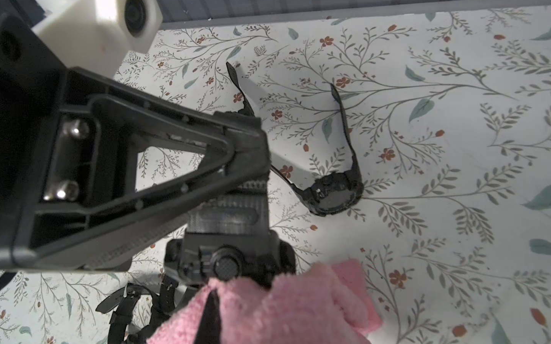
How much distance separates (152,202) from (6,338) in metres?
0.476

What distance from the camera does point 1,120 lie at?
0.214 feet

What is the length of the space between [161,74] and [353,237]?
0.426 metres

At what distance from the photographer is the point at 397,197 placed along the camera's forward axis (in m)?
0.281

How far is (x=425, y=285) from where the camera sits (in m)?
0.249

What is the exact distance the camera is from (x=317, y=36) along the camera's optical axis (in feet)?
1.295

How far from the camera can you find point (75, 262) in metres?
0.081

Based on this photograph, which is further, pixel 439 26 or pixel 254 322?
pixel 439 26

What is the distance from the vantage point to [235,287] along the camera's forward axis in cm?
8.4

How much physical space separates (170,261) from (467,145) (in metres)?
0.298

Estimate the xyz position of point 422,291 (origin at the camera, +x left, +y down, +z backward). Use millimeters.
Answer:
(-120, 93, -247)

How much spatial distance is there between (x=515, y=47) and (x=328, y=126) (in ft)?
0.649

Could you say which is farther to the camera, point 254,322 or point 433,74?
point 433,74

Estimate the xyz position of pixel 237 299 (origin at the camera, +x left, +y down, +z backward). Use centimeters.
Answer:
(1.3, 3.7, -8.0)

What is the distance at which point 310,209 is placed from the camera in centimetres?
27.5

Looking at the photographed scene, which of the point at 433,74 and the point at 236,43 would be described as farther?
the point at 236,43

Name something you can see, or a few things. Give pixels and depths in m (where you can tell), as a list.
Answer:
- black watch (334, 194): 0.257 m
- pink cloth (271, 328)

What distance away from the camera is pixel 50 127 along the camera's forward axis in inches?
2.93
